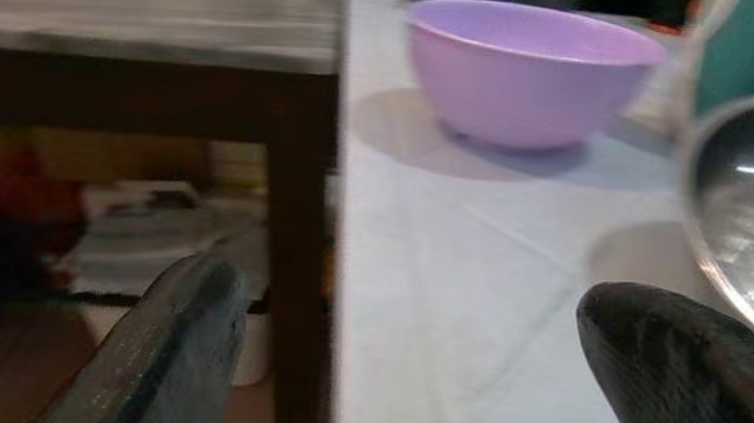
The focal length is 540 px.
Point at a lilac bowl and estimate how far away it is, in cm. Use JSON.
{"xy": [530, 70], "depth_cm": 24.8}
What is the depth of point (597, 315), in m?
0.098
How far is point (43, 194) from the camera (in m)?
1.017
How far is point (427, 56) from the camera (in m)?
0.285
